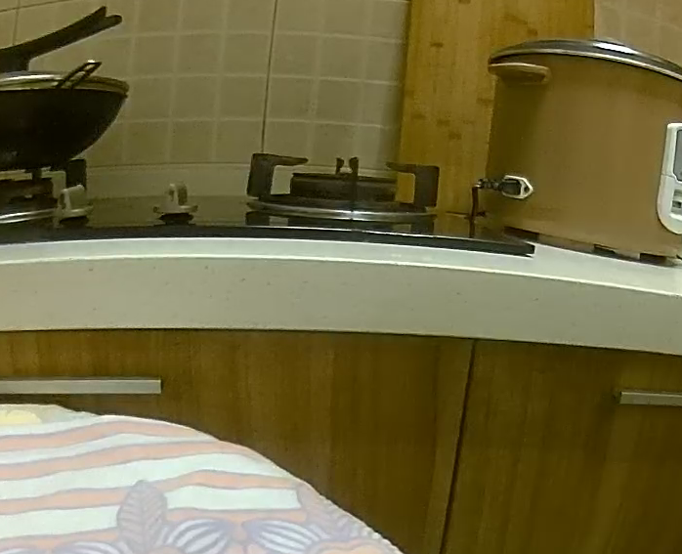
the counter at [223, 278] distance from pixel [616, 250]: 42 centimeters
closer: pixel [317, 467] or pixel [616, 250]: pixel [317, 467]
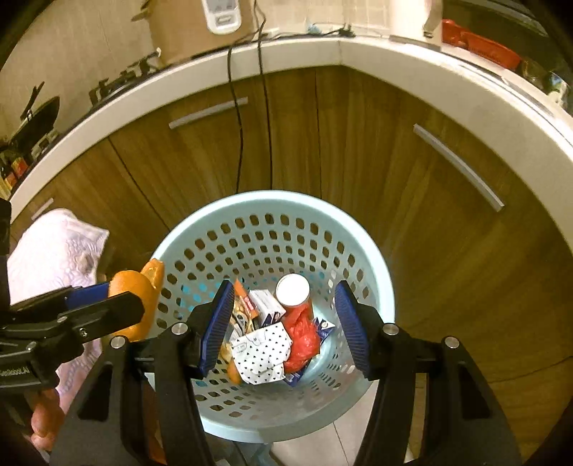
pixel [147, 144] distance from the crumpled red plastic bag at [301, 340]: 43 centimeters
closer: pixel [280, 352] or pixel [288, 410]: pixel [288, 410]
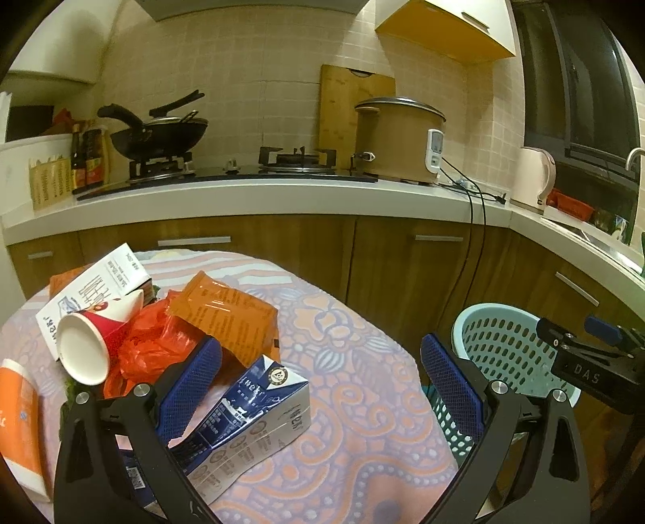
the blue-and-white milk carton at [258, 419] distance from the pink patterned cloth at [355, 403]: 9 centimeters
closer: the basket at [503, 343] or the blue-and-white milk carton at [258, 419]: the blue-and-white milk carton
